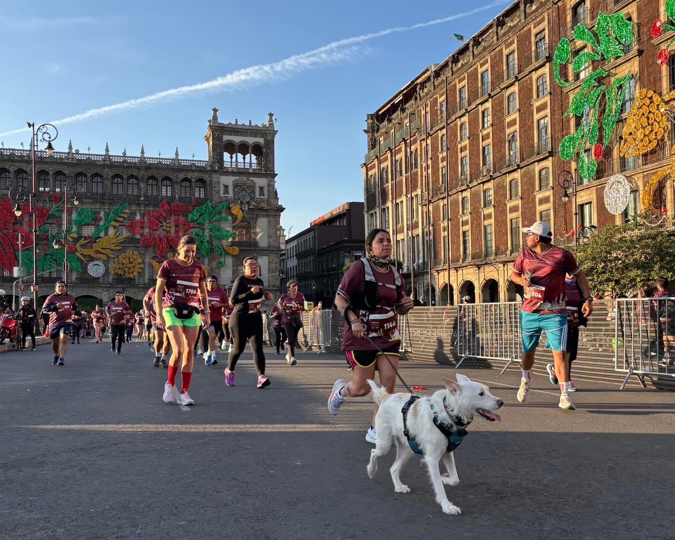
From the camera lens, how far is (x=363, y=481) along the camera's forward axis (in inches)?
173

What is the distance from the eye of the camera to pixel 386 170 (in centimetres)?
6197

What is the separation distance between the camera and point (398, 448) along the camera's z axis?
4.30 metres

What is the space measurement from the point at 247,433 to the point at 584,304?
4.24 metres

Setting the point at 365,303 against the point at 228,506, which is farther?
the point at 365,303

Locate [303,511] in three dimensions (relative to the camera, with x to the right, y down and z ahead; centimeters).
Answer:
(-19, 132, 374)

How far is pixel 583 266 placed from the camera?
27.8 m

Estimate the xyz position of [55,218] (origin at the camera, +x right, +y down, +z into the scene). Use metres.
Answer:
(-29.03, -5.33, 70.44)

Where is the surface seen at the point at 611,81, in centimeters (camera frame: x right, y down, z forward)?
(1363, -936, 3403)

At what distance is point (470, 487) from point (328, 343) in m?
16.4

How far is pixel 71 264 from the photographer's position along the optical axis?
70.2 m

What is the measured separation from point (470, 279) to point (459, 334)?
3296 cm

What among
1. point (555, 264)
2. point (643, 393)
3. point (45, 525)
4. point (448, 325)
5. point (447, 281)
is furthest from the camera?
point (447, 281)

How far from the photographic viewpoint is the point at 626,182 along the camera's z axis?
3194 cm

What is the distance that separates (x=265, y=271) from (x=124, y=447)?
71451mm

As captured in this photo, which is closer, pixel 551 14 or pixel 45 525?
pixel 45 525

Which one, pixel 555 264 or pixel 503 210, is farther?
pixel 503 210

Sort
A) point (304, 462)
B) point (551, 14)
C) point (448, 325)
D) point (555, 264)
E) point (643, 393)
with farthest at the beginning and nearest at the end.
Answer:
point (551, 14), point (448, 325), point (643, 393), point (555, 264), point (304, 462)

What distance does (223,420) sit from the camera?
22.8 feet

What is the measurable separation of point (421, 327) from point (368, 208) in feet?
164

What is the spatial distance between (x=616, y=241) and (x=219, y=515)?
88.6 feet

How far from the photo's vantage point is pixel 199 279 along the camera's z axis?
8336 millimetres

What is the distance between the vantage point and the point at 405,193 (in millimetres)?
57594
